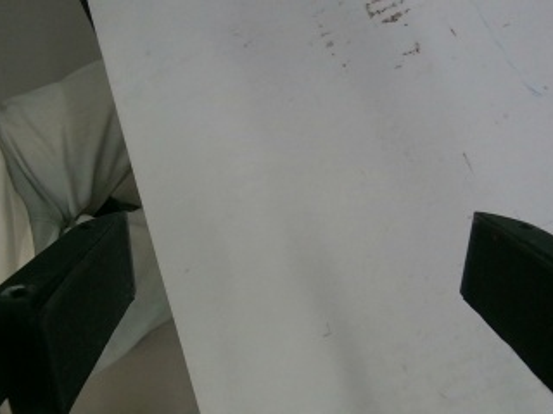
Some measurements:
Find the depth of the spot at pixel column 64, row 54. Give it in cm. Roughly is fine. Around 111 centimeters.
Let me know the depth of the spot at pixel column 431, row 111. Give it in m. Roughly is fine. I'd estimate 0.28 meters.
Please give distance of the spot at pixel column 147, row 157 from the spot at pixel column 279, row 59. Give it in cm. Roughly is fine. Roughly 13 centimeters.
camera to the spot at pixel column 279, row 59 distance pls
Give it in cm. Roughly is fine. Roughly 31 centimeters from the viewpoint.
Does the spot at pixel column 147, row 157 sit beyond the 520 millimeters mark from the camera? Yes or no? no
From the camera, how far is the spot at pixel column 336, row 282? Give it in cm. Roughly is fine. Roughly 26 centimeters.
